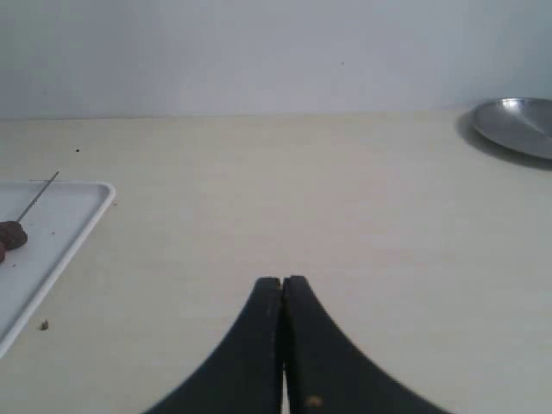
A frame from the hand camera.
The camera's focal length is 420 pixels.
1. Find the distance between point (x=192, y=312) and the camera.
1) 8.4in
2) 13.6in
2) 13.6in
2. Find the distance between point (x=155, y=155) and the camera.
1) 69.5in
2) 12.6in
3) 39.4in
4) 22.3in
4) 22.3in
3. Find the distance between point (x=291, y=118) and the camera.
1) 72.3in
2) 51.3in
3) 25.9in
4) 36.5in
3) 25.9in
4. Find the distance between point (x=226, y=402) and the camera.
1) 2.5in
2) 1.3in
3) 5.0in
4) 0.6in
1) 2.5in
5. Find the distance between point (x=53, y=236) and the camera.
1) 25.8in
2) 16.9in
2) 16.9in
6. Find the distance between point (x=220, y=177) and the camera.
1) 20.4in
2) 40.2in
1) 20.4in
